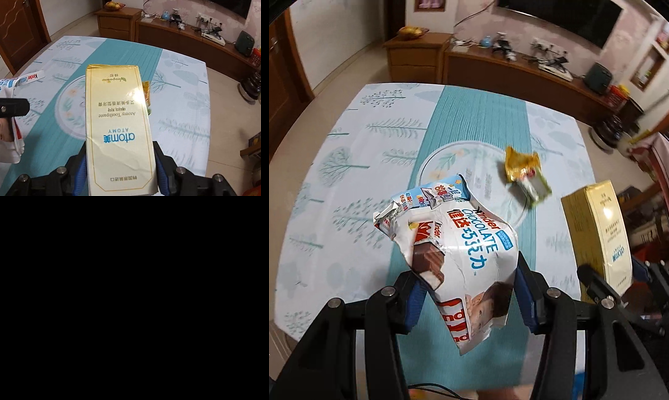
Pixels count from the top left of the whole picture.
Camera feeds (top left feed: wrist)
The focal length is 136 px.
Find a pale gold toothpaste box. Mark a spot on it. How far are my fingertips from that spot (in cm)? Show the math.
Where the fingertips would meet: at (121, 146), depth: about 12.9 cm
Pale gold toothpaste box: at (118, 129), depth: about 9.9 cm
Ahead = object depth - fingertip depth = 9.9 - 12.9 = -3.0 cm
Right of the fingertips: about -0.3 cm
Down from the fingertips: about -2.1 cm
Straight-line distance = sqrt(ahead^2 + right^2 + down^2) = sqrt((-3.0)^2 + (-0.3)^2 + (-2.1)^2) = 3.7 cm
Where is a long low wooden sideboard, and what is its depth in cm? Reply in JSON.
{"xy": [186, 38], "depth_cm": 122.8}
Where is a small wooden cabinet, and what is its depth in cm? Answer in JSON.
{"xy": [116, 20], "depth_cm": 129.9}
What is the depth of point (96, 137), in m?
0.096
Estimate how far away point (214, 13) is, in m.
1.059
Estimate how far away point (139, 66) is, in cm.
38.4
